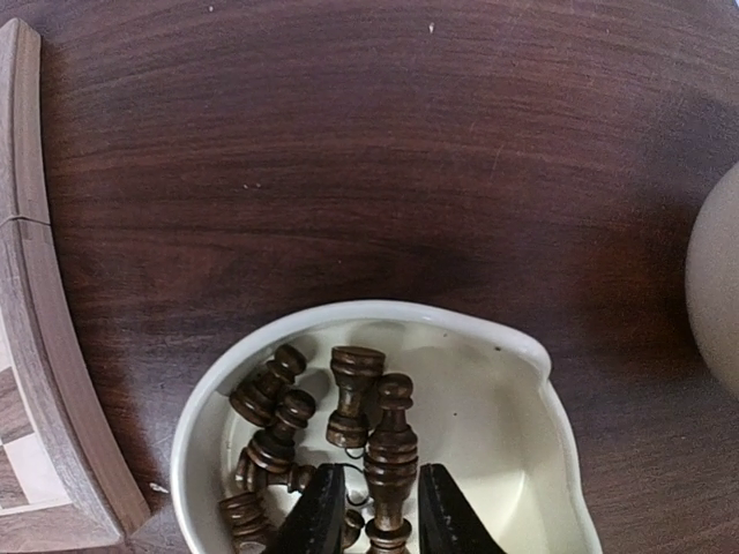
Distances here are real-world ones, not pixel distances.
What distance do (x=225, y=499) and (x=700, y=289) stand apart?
0.192 metres

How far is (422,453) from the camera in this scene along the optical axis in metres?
0.126

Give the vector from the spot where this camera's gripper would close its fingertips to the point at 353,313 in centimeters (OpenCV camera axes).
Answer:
(-0.7, -4.4, 1.0)

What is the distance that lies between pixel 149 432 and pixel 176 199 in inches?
3.82

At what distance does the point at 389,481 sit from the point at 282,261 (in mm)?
85

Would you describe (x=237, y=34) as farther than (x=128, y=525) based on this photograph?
Yes

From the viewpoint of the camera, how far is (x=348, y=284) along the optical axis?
14.0cm

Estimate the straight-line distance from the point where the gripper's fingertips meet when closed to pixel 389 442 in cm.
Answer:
2.1

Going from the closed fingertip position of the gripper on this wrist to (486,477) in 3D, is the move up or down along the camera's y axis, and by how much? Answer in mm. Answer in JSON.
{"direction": "down", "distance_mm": 18}

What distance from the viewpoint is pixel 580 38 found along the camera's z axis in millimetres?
150

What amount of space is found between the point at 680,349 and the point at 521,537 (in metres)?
0.109

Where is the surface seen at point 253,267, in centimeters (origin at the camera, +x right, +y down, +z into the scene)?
(-4.5, -0.2, 14.0)

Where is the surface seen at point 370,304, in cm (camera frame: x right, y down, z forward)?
(-0.1, 0.8, 10.2)

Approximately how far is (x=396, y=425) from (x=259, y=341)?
4.9 centimetres

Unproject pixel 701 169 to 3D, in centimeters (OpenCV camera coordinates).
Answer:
(16.5, -5.3, 14.5)

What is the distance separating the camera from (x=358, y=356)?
117mm

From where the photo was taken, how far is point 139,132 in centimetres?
14.4

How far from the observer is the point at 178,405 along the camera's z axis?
136mm

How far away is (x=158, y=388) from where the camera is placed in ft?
0.448

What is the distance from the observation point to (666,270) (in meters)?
0.141

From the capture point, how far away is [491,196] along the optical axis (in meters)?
0.143

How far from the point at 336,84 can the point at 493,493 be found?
0.551ft

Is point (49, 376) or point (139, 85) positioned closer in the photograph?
point (49, 376)

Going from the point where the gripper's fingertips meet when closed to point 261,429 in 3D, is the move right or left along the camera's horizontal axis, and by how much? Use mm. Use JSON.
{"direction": "left", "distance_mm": 39}

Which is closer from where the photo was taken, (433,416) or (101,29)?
(433,416)
